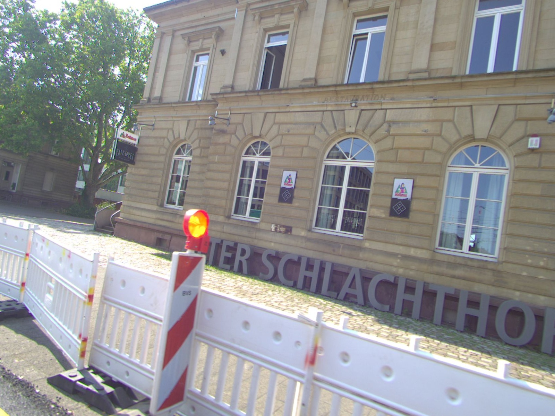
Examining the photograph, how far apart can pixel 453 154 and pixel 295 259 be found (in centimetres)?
487

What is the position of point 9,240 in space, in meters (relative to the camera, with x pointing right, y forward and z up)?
(-3.56, 4.55, -0.42)

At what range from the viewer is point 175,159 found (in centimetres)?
1471

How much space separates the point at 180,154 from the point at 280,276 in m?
8.09

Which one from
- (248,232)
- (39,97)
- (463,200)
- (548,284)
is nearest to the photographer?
(548,284)

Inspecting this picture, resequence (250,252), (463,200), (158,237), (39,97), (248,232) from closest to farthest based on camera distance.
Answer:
1. (463,200)
2. (250,252)
3. (248,232)
4. (158,237)
5. (39,97)

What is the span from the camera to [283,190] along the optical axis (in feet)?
35.3

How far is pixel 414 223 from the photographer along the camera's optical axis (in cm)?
871

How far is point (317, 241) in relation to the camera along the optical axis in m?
9.99

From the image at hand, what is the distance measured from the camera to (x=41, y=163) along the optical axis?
36984mm

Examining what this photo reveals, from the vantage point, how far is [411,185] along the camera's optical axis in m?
8.85

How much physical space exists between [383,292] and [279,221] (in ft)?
12.2

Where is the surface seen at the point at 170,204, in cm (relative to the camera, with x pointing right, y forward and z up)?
(-460, 1466, 13)

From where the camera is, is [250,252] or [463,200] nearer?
[463,200]

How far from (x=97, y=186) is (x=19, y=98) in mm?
10142

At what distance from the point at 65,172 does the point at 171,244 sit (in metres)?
32.8

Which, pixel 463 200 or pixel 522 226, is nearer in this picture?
pixel 522 226

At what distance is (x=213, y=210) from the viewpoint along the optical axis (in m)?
12.1

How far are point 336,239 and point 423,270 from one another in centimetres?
240

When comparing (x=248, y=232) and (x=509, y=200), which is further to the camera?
(x=248, y=232)

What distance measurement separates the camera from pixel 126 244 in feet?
45.0

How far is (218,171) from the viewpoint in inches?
485

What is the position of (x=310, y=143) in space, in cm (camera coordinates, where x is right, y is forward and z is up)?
(101, 1057, 190)
